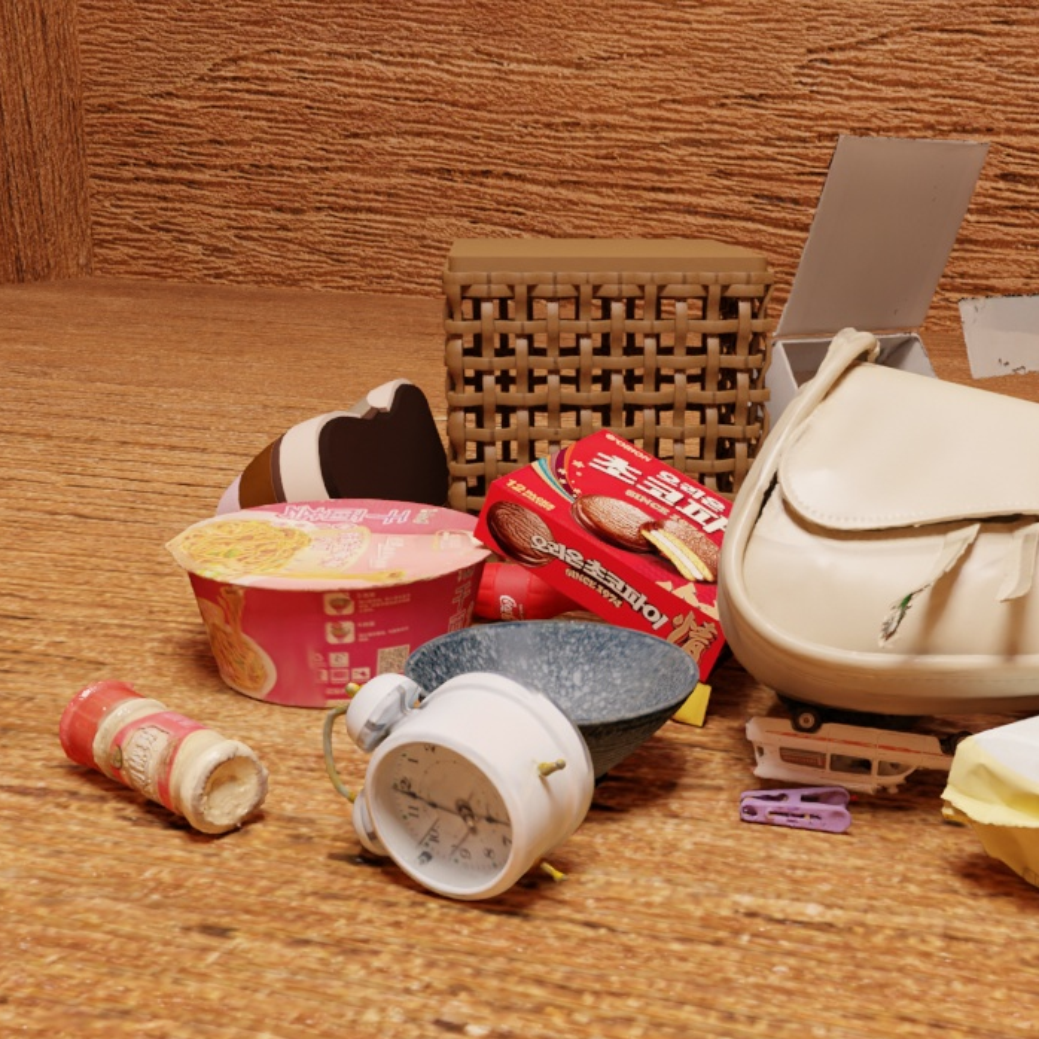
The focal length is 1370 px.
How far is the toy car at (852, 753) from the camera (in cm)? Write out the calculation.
Opposite edges: (745, 735), (950, 766)
Physical span ~ 9.6 cm
Apparent span = sqrt((950 - 745)**2 + (766 - 735)**2) = 207 px
Depth = focal length * physical span / apparent span = 1370 * 9.6 / 207 = 63.5 cm
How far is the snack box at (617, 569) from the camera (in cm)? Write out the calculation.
Opposite edges: (483, 503), (723, 646)
Physical span ~ 15.9 cm
Apparent span = sqrt((723 - 483)**2 + (646 - 503)**2) = 279 px
Depth = focal length * physical span / apparent span = 1370 * 15.9 / 279 = 78.1 cm
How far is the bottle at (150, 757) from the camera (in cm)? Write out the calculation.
Opposite edges: (65, 706), (259, 806)
Physical span ~ 9.7 cm
Apparent span = sqrt((259 - 65)**2 + (806 - 706)**2) = 218 px
Depth = focal length * physical span / apparent span = 1370 * 9.7 / 218 = 61.0 cm
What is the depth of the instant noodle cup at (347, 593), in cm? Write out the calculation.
Opposite edges: (169, 552), (489, 552)
Physical span ~ 18.1 cm
Apparent span = 489 - 169 = 320 px
Depth = focal length * physical span / apparent span = 1370 * 18.1 / 320 = 77.5 cm
